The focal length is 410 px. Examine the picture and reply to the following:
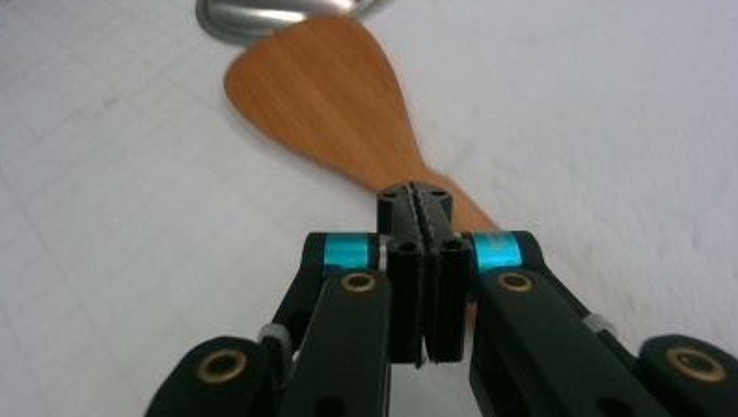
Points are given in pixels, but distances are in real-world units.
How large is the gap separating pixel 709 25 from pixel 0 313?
31.4 centimetres

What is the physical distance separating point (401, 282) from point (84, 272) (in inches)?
5.91

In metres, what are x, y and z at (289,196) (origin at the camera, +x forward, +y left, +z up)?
(0.164, 0.032, 0.005)

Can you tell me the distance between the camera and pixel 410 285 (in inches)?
2.87

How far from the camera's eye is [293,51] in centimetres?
20.2

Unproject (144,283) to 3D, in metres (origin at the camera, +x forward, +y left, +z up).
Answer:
(0.154, 0.085, -0.029)

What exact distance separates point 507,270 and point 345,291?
0.027m

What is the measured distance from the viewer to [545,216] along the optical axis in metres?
0.137

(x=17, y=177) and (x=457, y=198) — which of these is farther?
(x=17, y=177)

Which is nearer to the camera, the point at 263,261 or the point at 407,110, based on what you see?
the point at 263,261

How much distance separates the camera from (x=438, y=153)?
161 millimetres

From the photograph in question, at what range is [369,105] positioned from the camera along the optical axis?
0.571ft

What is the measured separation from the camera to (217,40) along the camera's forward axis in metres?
0.242

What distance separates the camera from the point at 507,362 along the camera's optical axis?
5.7 centimetres

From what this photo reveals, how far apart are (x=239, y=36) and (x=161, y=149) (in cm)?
8.5

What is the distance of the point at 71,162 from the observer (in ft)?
0.667

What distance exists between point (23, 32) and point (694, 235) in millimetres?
427

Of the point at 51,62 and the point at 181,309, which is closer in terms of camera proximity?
the point at 181,309

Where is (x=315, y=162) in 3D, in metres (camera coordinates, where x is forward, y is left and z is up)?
(0.171, 0.022, 0.019)

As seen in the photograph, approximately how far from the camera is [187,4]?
0.908 feet

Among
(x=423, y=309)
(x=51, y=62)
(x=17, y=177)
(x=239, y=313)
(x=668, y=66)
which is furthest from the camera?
(x=51, y=62)

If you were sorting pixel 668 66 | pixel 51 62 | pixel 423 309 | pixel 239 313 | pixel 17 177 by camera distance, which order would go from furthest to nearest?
pixel 51 62, pixel 17 177, pixel 668 66, pixel 239 313, pixel 423 309

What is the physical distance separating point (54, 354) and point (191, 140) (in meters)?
0.102
